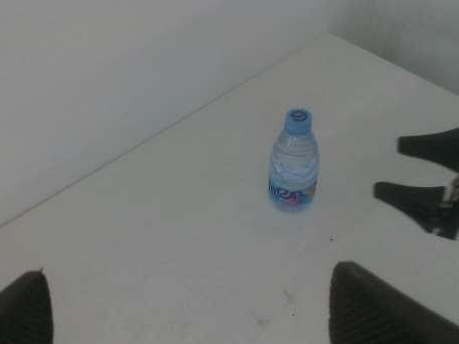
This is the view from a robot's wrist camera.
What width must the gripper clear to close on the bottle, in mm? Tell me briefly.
Looks like 60 millimetres.
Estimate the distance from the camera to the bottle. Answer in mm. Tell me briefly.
It's 565 millimetres away.
